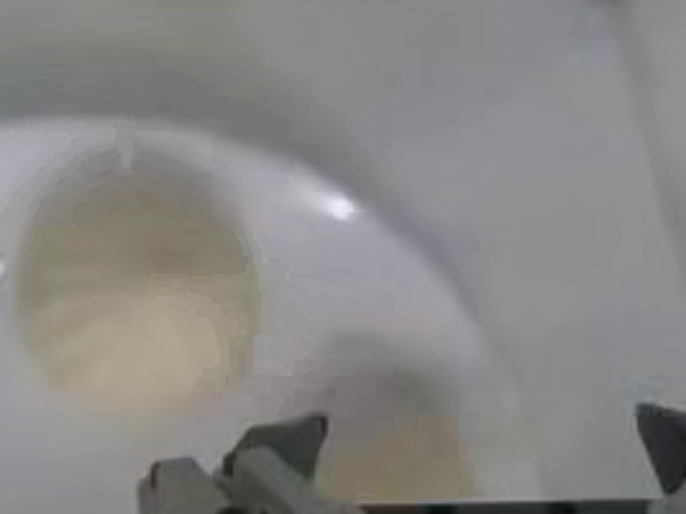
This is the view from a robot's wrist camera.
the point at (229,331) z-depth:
13 inches.
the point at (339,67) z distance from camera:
15 inches.
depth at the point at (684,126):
18 inches.
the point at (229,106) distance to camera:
14 inches.
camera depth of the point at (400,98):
16 inches.
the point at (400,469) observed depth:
13 inches.
